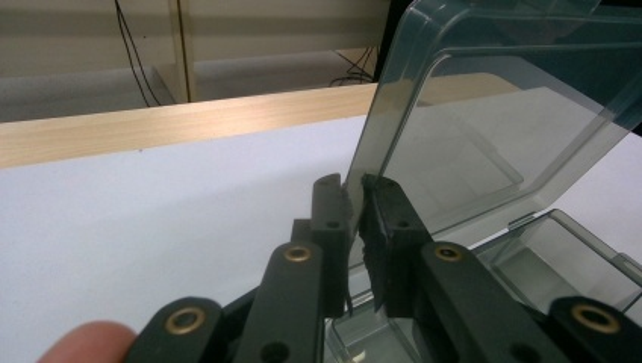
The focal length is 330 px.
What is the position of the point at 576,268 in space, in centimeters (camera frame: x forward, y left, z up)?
(23.2, -18.1, -6.2)

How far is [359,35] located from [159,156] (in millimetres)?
1684

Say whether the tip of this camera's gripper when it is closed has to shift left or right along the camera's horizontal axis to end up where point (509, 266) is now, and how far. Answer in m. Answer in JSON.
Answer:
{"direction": "right", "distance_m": 0.128}

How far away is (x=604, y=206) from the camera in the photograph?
0.318 metres

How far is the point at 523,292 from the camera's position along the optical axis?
0.224 meters

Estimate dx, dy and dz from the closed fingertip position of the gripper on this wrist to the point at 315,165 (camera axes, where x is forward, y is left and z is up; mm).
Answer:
(175, 14, 21)

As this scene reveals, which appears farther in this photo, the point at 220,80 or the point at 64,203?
the point at 220,80

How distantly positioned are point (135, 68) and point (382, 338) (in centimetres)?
138.7

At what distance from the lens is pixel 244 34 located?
140.2cm

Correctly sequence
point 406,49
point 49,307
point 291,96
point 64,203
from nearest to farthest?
1. point 406,49
2. point 49,307
3. point 64,203
4. point 291,96

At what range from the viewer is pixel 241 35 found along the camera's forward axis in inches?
55.02

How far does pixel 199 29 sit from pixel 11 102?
67.9 cm

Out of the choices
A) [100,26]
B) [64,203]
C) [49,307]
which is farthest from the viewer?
[100,26]

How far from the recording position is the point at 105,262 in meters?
0.191

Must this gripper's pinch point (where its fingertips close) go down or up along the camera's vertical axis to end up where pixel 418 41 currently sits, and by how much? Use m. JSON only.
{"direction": "up", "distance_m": 0.039}

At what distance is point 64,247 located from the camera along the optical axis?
19.4 centimetres

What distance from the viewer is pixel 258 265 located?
0.681ft

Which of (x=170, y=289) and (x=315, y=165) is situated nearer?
(x=170, y=289)

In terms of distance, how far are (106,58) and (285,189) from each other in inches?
49.03

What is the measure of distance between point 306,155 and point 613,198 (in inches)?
12.35

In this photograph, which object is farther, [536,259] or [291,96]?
[291,96]

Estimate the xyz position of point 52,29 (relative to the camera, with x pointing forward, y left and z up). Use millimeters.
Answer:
(1028, 848, 480)

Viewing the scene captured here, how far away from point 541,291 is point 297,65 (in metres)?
1.810

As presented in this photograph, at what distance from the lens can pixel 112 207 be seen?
0.219 m

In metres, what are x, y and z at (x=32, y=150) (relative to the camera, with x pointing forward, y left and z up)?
(0.276, 0.244, 0.026)

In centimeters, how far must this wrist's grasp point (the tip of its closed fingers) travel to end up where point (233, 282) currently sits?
11.6

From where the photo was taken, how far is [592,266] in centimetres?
22.2
